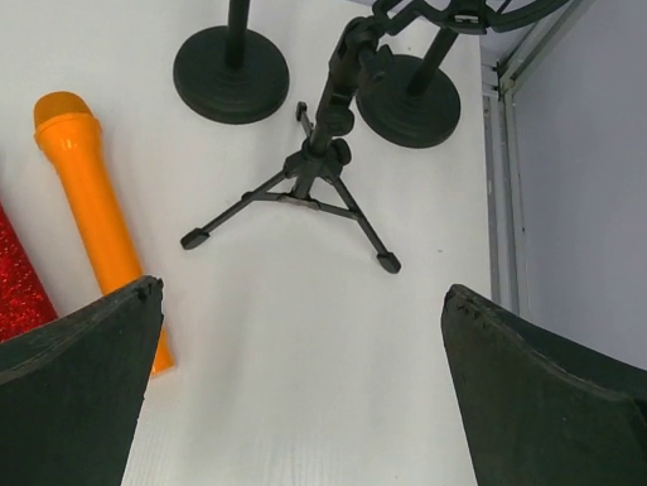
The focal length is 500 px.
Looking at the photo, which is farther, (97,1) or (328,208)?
(97,1)

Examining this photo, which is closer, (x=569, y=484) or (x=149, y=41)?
(x=569, y=484)

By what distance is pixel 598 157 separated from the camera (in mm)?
439

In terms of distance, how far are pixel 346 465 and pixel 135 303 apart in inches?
10.95

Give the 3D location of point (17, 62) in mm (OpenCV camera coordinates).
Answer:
(-271, -160, 421)

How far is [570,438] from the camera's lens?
7.8cm

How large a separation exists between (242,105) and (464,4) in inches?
10.10

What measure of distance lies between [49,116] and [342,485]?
344 mm

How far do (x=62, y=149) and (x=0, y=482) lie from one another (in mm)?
338

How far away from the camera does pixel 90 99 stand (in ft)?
1.391

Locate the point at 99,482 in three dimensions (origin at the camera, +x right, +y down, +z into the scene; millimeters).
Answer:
(-49, 52, 106)

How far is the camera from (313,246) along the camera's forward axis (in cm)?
41.8

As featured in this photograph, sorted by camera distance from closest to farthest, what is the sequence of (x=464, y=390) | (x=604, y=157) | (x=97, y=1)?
(x=464, y=390)
(x=604, y=157)
(x=97, y=1)

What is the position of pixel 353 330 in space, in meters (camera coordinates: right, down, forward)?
(0.024, 0.069, 0.397)

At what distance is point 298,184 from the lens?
15.33 inches

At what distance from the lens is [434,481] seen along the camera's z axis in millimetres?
366

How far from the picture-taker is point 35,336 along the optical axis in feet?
0.313

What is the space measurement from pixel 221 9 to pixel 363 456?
44.0 centimetres

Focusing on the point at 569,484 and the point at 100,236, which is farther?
the point at 100,236

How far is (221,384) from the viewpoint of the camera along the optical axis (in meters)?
0.358

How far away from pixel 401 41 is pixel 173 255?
34.5cm

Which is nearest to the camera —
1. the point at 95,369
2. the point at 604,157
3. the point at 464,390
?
the point at 95,369

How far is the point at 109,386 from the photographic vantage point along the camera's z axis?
0.110 meters
